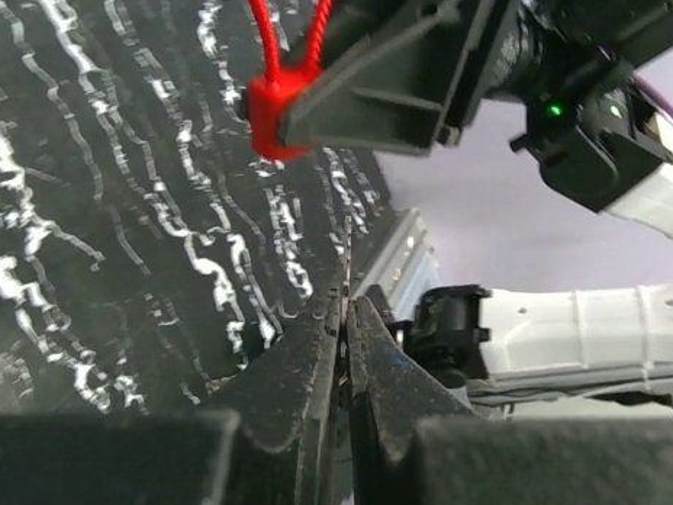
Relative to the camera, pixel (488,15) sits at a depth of 10.5 inches.
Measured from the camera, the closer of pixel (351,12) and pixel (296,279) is pixel (351,12).
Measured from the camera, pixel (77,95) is 16.1 inches away.
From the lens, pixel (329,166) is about 27.3 inches away.
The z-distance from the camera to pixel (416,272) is 33.4 inches.
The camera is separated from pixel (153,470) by 1.3 inches.
